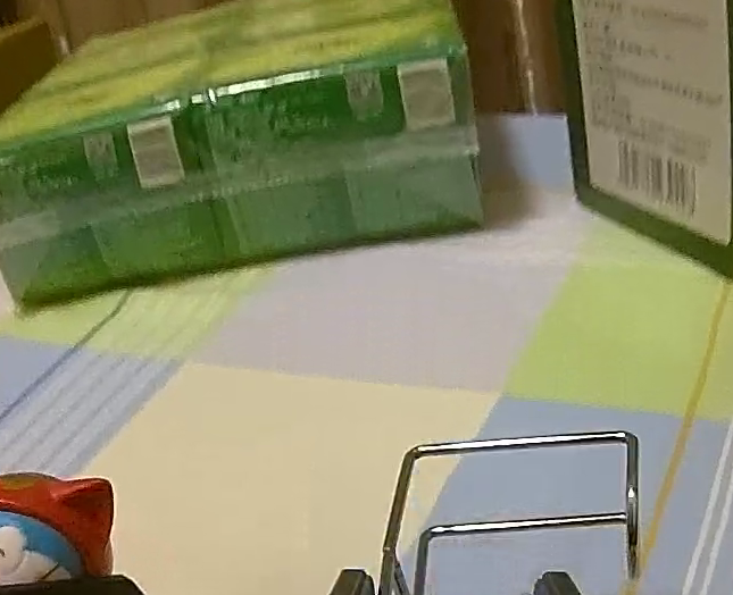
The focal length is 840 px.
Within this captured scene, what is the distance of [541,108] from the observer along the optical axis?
1.357m

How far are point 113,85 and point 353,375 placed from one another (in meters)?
0.229

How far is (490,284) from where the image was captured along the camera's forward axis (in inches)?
15.03

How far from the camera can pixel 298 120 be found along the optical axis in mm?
396

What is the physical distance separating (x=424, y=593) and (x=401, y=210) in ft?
0.722

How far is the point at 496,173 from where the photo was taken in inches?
19.00

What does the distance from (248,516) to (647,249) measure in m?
0.221

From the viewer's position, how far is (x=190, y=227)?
425 millimetres

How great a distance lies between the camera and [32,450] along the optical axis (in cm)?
34.7

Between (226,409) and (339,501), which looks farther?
(226,409)

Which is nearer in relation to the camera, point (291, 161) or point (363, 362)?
point (363, 362)

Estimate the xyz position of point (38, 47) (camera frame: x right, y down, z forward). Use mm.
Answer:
(-463, -357, 1101)

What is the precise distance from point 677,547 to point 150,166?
29.8cm

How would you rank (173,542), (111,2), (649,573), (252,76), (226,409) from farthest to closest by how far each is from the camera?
(111,2), (252,76), (226,409), (173,542), (649,573)

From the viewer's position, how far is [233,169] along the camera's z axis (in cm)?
40.7

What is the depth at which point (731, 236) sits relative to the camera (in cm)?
33.7

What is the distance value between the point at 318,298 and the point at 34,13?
65.40 inches

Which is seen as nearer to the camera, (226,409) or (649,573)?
(649,573)

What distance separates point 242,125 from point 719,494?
0.269 meters

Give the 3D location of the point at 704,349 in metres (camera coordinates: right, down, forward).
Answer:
(0.131, 0.019, 0.313)

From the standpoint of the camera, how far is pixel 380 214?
42.0 centimetres

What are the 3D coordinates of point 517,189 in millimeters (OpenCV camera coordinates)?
(82, -60, 462)

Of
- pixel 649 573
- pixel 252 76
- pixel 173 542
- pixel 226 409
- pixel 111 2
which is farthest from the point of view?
pixel 111 2
